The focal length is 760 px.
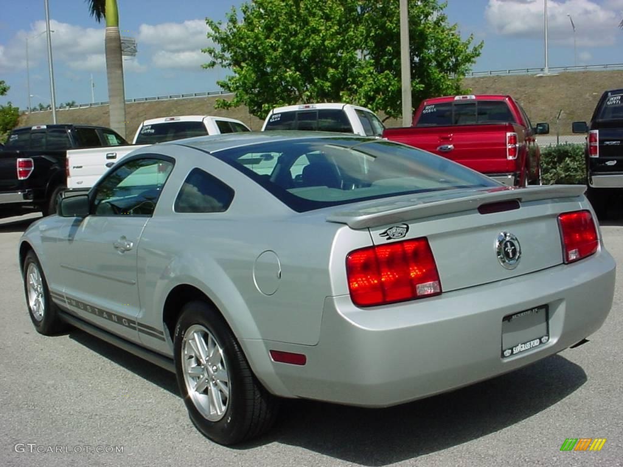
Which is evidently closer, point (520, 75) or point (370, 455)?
point (370, 455)

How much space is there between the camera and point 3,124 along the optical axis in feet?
189

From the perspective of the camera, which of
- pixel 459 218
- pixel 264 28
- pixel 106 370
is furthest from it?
pixel 264 28

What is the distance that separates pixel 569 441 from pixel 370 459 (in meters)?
0.99

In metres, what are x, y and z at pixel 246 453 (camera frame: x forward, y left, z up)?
(3.84, 0.33, -1.12)

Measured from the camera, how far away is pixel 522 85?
76.3 metres

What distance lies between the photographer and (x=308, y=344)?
340cm

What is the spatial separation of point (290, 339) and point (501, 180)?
7838 mm

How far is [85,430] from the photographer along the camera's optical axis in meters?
4.29

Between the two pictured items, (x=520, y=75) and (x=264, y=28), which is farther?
(x=520, y=75)

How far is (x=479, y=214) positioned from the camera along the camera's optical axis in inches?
143

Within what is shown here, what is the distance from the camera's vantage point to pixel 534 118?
6638 centimetres

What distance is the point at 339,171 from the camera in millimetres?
4387

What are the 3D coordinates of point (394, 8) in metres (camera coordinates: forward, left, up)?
(24.34, -2.67, 7.26)

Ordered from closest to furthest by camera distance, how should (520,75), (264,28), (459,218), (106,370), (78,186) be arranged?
(459,218), (106,370), (78,186), (264,28), (520,75)

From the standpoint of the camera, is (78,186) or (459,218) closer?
(459,218)

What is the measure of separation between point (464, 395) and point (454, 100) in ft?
33.0

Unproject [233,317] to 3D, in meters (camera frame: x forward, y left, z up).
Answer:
(3.69, 0.38, -0.41)

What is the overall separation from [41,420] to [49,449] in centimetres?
47

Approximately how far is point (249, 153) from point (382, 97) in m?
20.0

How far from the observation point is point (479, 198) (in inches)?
142

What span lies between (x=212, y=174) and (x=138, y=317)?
1034mm

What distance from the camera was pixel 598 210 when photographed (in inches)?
479
